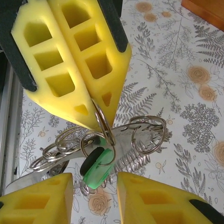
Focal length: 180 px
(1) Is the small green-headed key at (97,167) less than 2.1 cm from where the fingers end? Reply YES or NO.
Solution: YES.
